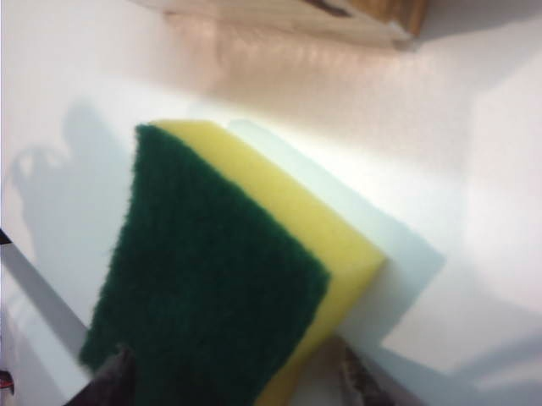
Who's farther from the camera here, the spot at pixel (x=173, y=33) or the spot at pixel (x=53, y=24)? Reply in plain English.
That would be the spot at pixel (x=53, y=24).
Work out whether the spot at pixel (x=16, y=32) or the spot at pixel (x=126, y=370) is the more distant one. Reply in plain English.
I'd go with the spot at pixel (x=16, y=32).
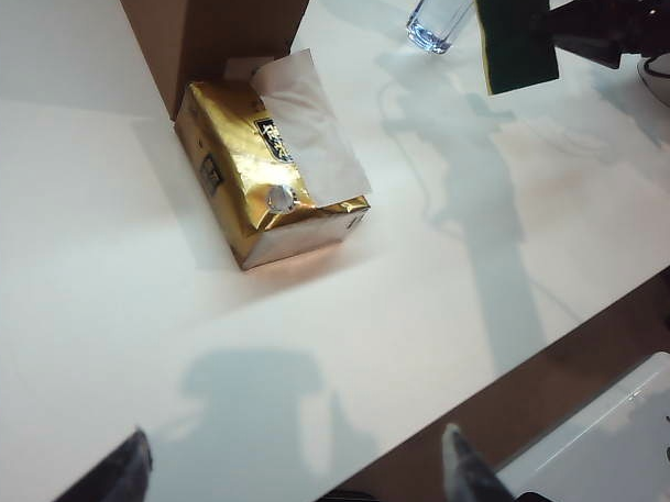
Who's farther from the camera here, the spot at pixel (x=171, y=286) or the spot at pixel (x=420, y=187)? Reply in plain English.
That would be the spot at pixel (x=420, y=187).
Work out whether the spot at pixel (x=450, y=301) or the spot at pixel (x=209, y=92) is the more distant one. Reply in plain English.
I'd go with the spot at pixel (x=450, y=301).
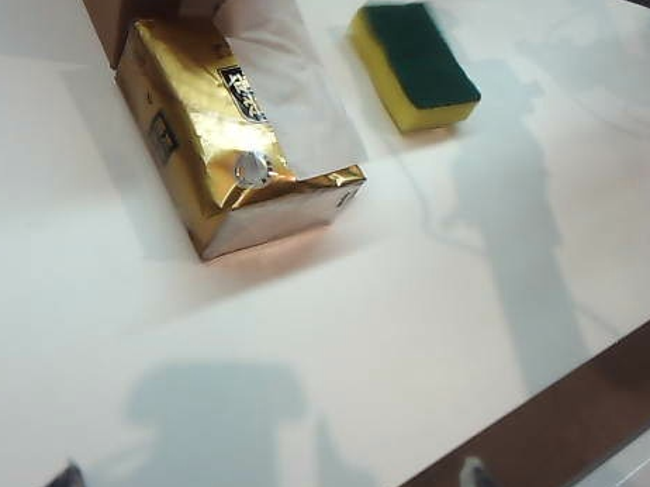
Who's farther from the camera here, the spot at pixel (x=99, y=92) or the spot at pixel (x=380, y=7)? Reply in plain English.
That would be the spot at pixel (x=380, y=7).
